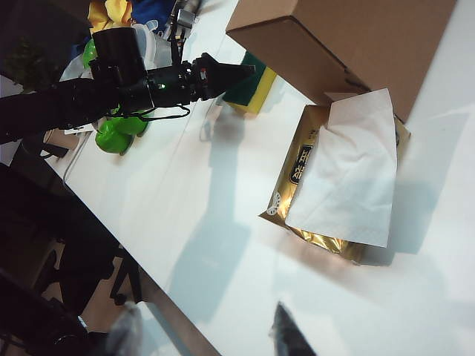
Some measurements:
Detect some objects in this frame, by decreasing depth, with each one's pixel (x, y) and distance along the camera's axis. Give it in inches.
1. black office chair: [79, 274], 67.6 in
2. brown paper cup: [57, 137], 49.8 in
3. green plastic object: [90, 52], 47.6 in
4. yellow cloth: [108, 14], 43.1 in
5. green plastic object: [107, 138], 33.3 in
6. green plastic object: [133, 125], 32.3 in
7. clear plastic container: [155, 51], 30.6 in
8. gold tissue pack: [304, 138], 13.3 in
9. white tissue: [344, 191], 11.5 in
10. brown cardboard box: [318, 47], 10.0 in

